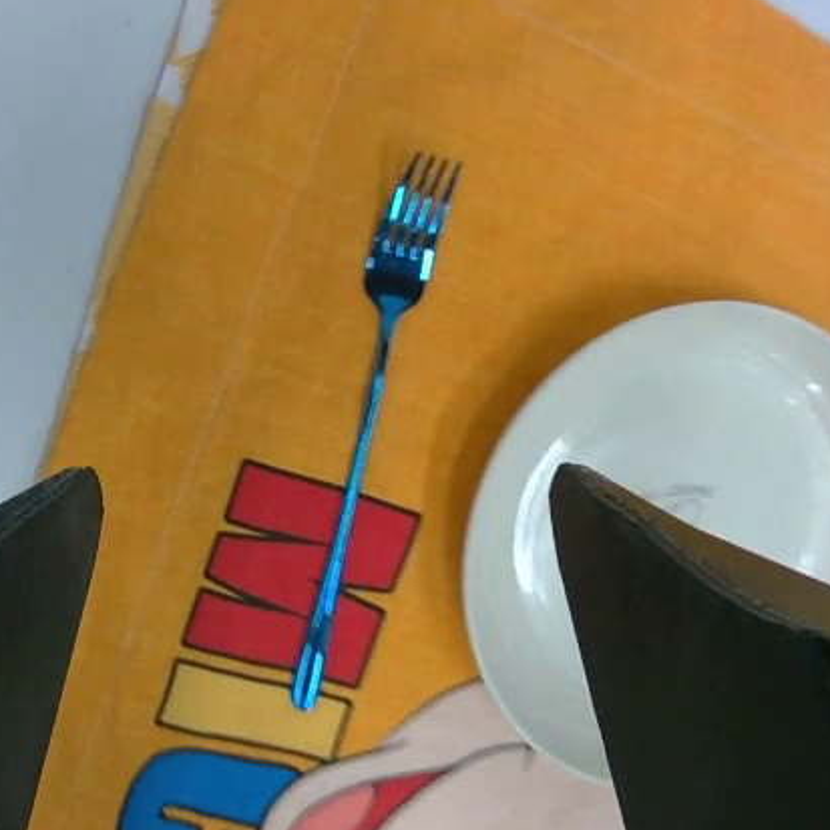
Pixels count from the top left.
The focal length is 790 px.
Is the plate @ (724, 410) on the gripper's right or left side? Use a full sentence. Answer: To line up with the plate @ (724, 410), the gripper must shift right.
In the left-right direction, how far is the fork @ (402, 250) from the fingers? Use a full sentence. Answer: The side offset from the fingertips to the fork @ (402, 250) works out to 2.9cm right.
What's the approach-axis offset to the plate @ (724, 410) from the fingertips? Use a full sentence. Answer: Depth-wise, along the approach, the plate @ (724, 410) lies in front of the fingers by 11.9cm.
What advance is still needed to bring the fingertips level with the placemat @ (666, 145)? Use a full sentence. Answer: The fingertips would draw even with the placemat @ (666, 145) after a forward move of 19.1cm.
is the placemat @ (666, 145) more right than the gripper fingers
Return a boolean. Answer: true
